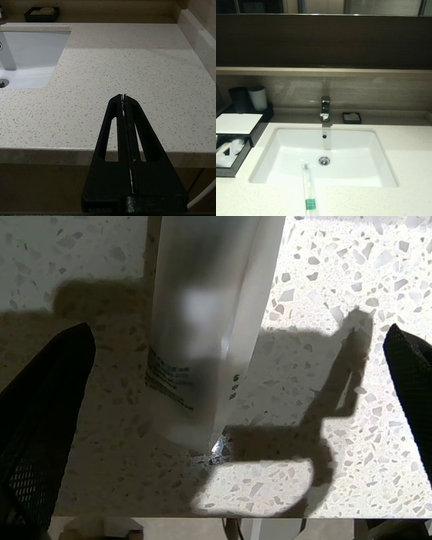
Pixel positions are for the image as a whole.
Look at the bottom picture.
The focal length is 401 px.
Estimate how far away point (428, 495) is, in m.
0.172
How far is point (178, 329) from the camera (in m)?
0.098
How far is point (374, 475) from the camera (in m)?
0.167
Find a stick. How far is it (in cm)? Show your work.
Location: (213, 287)
Endpoints: (155, 280), (269, 297)
Size in the image = √((269 - 155)² + (297 - 280)²) = 115 px
Real size ≈ 2.8 cm
Depth = focal length · real size / size in the image = 401 · 2.8 / 115 = 9.8 cm
